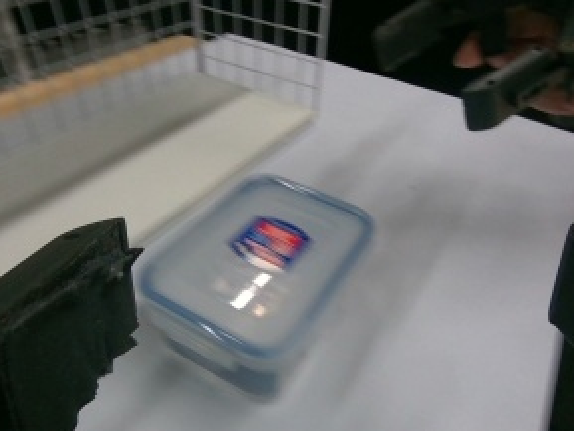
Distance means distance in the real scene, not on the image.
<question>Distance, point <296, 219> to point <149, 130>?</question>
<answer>about 20.8 cm</answer>
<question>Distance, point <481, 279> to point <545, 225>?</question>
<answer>about 9.8 cm</answer>
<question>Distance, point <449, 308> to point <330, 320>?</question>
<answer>about 7.9 cm</answer>
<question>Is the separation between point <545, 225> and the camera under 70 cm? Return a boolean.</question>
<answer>true</answer>
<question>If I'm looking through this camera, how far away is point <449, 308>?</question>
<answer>about 27.3 cm</answer>
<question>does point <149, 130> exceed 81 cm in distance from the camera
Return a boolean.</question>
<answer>false</answer>
